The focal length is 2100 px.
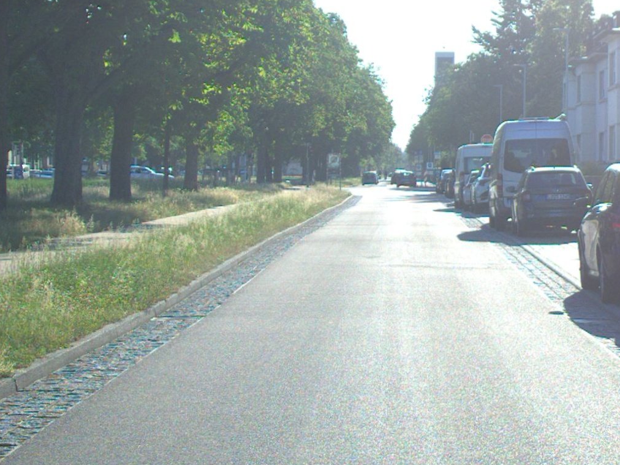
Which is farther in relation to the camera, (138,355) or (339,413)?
(138,355)

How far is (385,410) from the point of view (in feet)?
42.4

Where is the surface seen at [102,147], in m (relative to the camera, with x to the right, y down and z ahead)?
(-5.34, -2.18, 54.31)

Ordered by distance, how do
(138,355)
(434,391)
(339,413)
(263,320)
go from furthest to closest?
(263,320) → (138,355) → (434,391) → (339,413)

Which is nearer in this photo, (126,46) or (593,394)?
(593,394)

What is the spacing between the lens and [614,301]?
80.1 feet

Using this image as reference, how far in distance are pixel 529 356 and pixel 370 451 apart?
240 inches

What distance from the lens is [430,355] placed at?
16888 mm

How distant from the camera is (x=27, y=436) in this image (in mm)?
12115

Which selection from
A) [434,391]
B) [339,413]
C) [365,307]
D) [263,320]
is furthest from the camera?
[365,307]

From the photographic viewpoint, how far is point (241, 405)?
527 inches

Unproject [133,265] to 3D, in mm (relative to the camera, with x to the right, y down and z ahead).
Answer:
(-2166, 401, 25885)

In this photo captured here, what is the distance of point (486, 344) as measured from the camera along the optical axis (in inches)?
713

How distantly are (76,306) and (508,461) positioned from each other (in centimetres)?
1067

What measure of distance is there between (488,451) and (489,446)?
13cm

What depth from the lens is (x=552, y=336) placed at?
1904 cm

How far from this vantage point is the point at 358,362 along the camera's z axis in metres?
16.2

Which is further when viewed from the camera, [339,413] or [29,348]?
[29,348]

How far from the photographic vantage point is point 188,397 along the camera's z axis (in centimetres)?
1411

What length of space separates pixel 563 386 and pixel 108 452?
4280mm

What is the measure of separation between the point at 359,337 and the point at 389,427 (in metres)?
6.69

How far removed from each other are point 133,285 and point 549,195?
68.1 ft

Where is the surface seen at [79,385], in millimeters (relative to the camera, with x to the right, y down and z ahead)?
(-1625, 1073, 14952)
